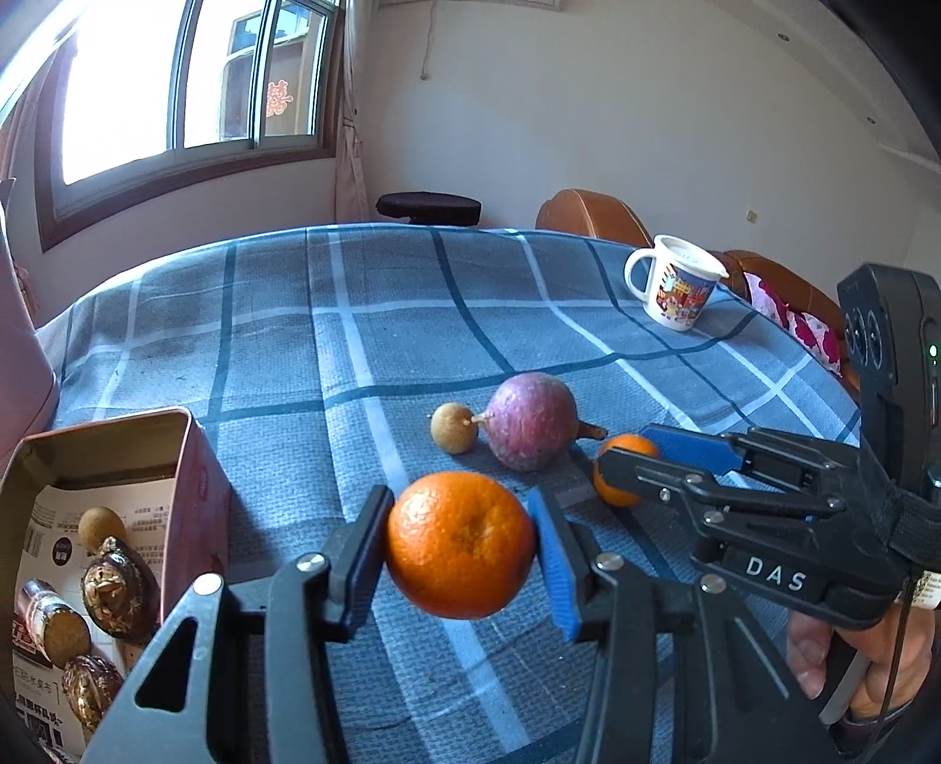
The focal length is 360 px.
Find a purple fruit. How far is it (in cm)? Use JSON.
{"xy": [530, 422], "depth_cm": 16.0}
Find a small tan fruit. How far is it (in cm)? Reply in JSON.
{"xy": [452, 428], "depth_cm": 18.3}
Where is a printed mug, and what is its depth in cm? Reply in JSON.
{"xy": [684, 271], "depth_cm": 32.9}
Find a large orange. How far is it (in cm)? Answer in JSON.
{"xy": [462, 539], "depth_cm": 8.9}
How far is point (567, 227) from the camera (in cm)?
134.8
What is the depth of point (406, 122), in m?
1.808
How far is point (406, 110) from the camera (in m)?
1.750
